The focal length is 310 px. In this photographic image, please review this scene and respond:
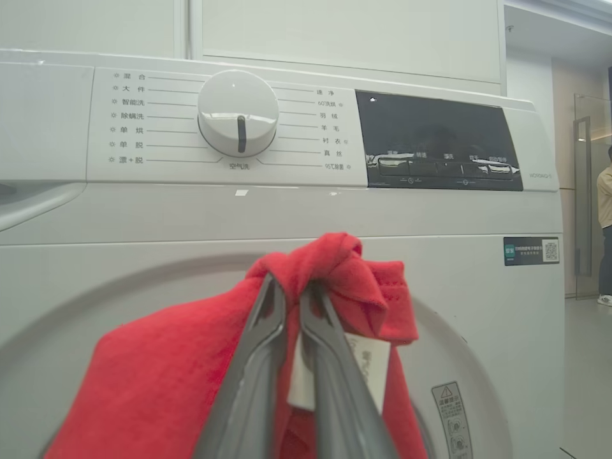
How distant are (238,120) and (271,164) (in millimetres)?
35

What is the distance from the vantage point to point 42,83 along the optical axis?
167 mm

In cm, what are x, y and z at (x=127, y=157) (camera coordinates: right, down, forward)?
(-10.6, -4.3, 17.7)

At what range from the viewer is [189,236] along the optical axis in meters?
0.187

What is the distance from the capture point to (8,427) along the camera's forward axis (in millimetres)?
166

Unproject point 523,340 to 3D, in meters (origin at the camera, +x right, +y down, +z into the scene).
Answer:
(0.175, 0.089, 0.259)

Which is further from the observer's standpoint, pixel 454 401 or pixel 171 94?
pixel 454 401

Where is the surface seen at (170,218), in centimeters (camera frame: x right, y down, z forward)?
(-8.2, -0.6, 18.4)

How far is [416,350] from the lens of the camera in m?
0.245

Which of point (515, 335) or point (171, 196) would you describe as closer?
point (171, 196)

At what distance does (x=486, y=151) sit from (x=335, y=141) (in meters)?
0.128

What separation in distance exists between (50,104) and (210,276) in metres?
0.139

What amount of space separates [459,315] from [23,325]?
0.287 metres

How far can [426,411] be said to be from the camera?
0.835 feet

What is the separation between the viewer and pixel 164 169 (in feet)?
0.600

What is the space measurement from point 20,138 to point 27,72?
4.1 cm

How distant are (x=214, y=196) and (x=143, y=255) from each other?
5.5 cm

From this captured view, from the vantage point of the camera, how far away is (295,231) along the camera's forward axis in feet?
0.672

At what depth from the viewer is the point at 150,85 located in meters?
0.184

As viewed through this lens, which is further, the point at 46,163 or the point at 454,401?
the point at 454,401

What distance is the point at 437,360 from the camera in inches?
9.82
